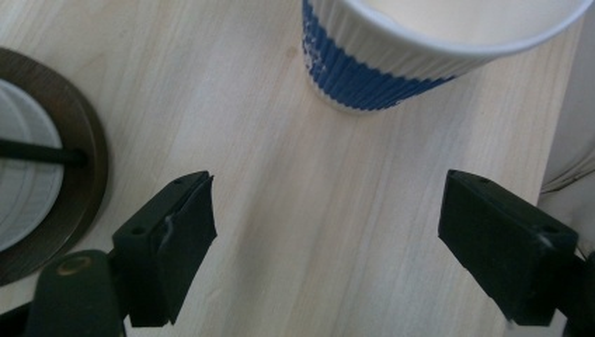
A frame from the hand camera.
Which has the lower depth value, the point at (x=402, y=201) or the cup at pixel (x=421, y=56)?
The cup at pixel (x=421, y=56).
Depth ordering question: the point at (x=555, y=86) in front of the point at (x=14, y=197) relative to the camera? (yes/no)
No.
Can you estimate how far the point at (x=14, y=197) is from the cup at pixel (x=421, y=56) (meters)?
Approx. 0.143 m.
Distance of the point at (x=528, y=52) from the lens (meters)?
Approx. 0.170 m.
